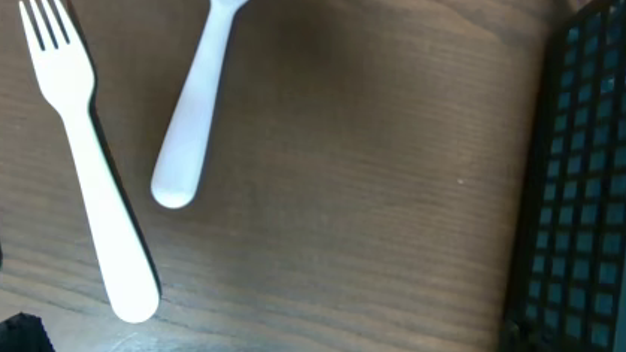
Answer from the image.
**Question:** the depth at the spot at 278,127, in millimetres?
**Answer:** 252 millimetres

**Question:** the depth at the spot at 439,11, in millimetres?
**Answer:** 277 millimetres

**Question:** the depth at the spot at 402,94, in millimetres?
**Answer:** 268 millimetres

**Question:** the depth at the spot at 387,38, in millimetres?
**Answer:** 269 millimetres

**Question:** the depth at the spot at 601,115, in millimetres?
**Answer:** 231 millimetres

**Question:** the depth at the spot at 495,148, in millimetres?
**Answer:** 278 millimetres

